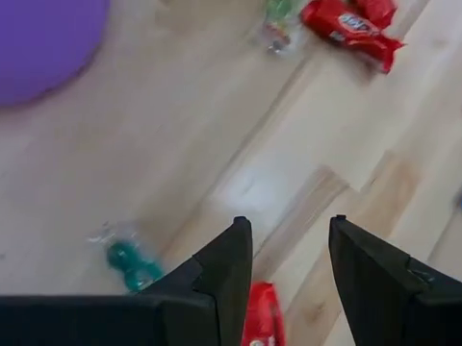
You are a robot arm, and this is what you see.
In this wrist-cam shot, is the red wrapper located at <332, 19> on the left or the right side of the fingers? Tell me briefly.
Answer: right
What's the spacing between the jaw tips and the purple bucket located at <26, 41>? Roughly is fine. Tell me briefly.
Answer: The gap is 204 mm.
State the up/down offset of the red wrapper located at <332, 19> from the gripper's pointing line in the gripper's frame. Roughly is fine. Tell me briefly.
Answer: About 89 mm up.
